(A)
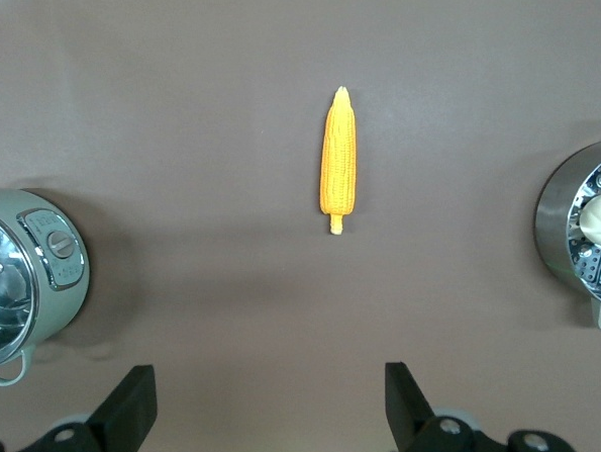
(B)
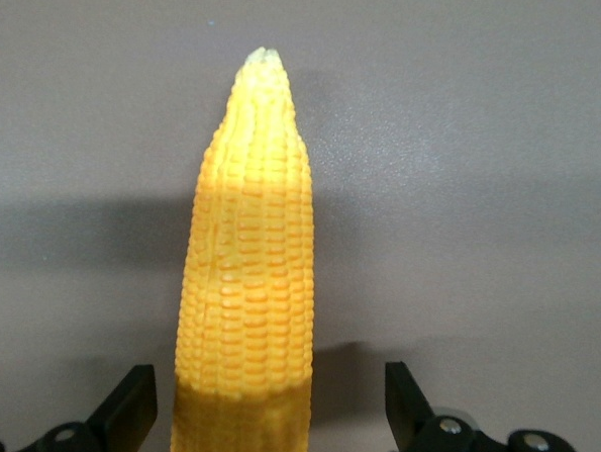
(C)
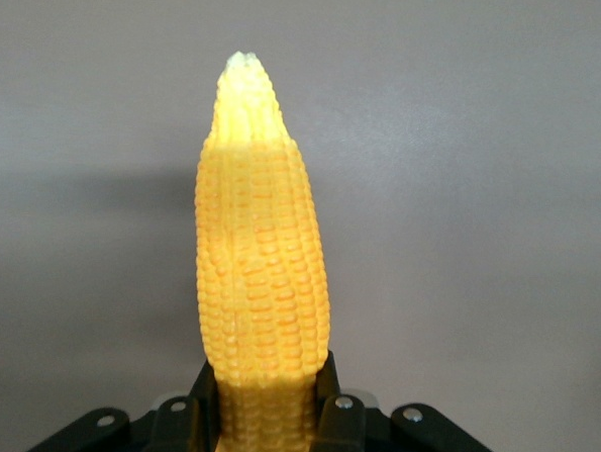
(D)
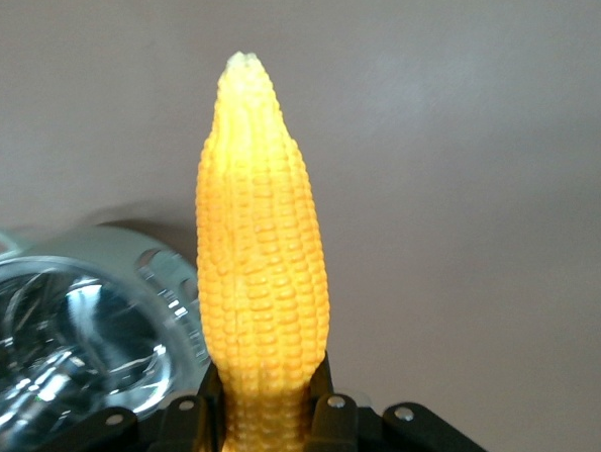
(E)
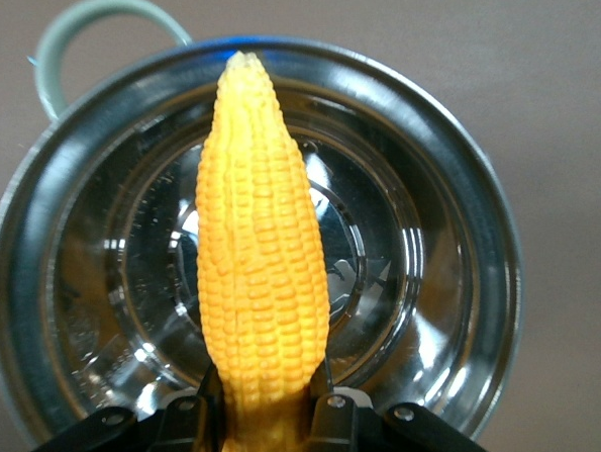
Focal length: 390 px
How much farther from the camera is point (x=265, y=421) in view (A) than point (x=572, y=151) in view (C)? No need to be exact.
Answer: 36 cm
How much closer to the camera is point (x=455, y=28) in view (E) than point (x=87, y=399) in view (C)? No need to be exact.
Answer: 4 cm
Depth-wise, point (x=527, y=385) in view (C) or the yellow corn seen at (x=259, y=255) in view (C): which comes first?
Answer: the yellow corn seen at (x=259, y=255) in view (C)
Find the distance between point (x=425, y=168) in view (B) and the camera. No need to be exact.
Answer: 15 cm
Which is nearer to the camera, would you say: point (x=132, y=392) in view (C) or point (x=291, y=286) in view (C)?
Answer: point (x=291, y=286) in view (C)
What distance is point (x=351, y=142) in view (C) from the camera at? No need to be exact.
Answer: 29 cm
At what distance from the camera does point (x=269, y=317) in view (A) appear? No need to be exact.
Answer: 62 cm
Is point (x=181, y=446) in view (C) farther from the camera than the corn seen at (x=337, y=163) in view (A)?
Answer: nope
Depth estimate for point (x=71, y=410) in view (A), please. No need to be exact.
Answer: 67 cm
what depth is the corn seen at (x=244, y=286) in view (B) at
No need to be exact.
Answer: 12 cm
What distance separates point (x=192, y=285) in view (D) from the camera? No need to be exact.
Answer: 38 cm
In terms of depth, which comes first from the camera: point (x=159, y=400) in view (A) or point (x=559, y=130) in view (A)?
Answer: point (x=559, y=130) in view (A)
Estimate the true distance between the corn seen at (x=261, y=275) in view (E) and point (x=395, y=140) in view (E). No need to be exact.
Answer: 9 cm
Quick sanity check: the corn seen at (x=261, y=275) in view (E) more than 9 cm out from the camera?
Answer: yep
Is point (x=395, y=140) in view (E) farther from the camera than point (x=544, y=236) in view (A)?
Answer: nope
